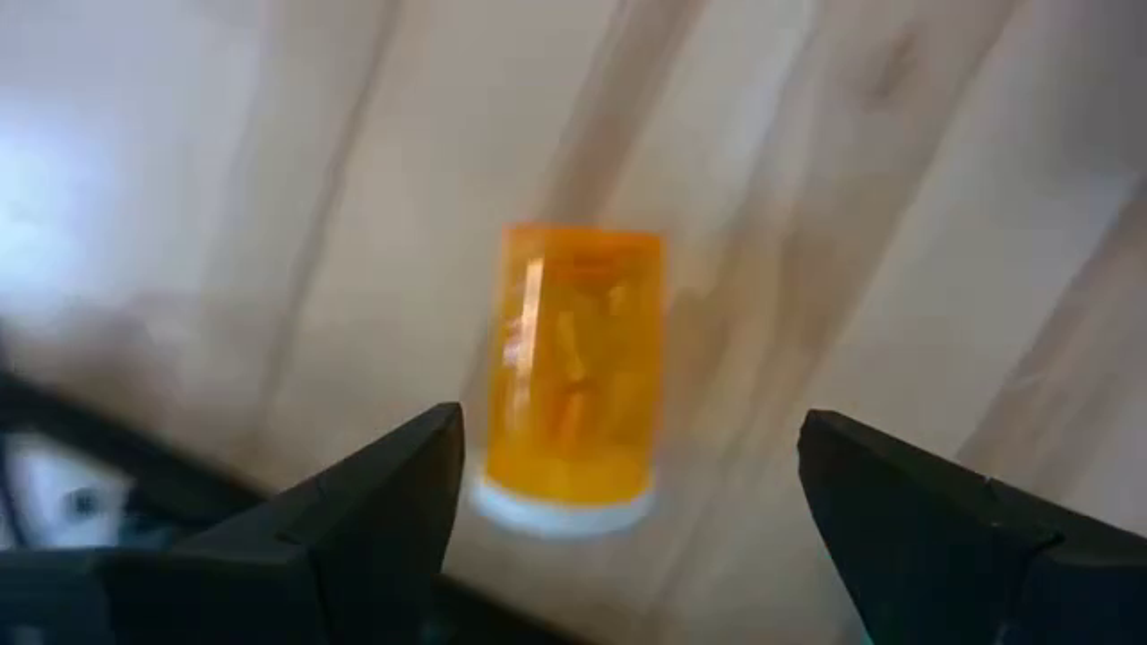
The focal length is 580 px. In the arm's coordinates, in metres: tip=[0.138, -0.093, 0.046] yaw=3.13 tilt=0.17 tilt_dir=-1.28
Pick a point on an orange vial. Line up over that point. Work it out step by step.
Orange vial: at (574, 366)
Spot straight below the gripper: (627, 387)
Offset right in the image ≈ -0.013 m
Offset up in the image ≈ 0.006 m
Image right, in the arm's axes = (cos(yaw), sin(yaw)) = (cos(3.13), sin(3.13)) = (-1.000, 0.012)
Image up, in the arm's axes = (-sin(yaw), cos(yaw)) = (-0.012, -1.000)
Move = offset right · image right + offset up · image up = -0.013 · (-1.000, 0.012) + 0.006 · (-0.012, -1.000) = (0.013, -0.006) m
Target = tip + move = (0.138, -0.093) + (0.013, -0.006) = (0.151, -0.099) m
Length of the move = √(0.013² + (-0.006)²) = 0.014 m
Lined up before the move (within 0.02 m)? 0.014 < 0.02, so yes
